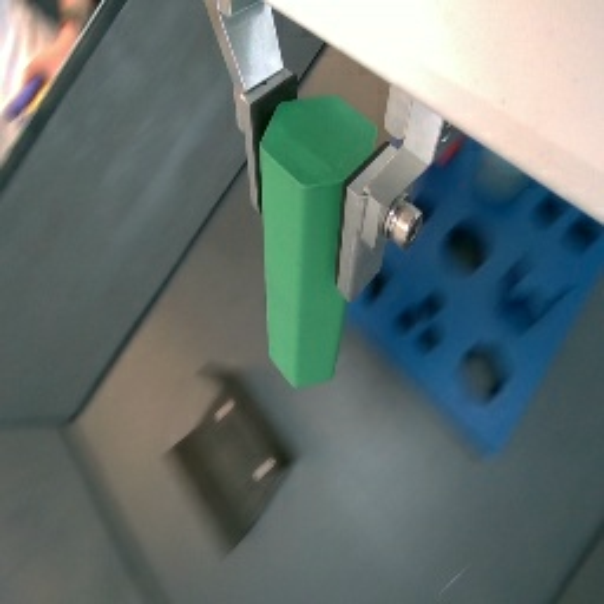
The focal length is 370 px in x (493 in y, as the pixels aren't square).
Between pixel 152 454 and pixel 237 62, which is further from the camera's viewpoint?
pixel 152 454

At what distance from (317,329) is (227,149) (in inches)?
16.13

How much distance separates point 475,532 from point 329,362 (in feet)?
0.996

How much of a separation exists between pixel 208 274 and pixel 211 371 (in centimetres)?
10.3

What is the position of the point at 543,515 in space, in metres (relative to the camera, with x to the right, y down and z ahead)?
(0.248, 0.160, 0.363)

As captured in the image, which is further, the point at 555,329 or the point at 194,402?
the point at 194,402

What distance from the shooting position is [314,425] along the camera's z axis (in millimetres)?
444

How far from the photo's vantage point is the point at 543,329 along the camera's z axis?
34.6 centimetres

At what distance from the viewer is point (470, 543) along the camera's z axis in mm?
377

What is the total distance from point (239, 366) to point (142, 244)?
0.622 feet

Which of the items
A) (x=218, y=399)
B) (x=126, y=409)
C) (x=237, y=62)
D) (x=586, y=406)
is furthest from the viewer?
(x=126, y=409)

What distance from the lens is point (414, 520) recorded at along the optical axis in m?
0.396

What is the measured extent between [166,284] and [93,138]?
17.1 centimetres

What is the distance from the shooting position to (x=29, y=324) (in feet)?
1.635

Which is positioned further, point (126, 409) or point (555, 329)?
point (126, 409)

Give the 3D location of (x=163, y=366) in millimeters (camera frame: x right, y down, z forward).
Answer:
(-185, 69, 517)

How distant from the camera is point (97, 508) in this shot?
1.621 feet

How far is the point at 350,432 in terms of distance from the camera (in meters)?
0.430

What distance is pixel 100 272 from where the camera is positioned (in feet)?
1.661

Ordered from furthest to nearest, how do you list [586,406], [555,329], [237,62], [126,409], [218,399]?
[126,409] > [218,399] > [586,406] > [555,329] > [237,62]

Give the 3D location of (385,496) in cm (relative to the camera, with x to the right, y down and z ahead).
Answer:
(10.1, 16.3, 40.8)

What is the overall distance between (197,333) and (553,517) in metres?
0.438

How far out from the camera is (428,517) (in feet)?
1.288
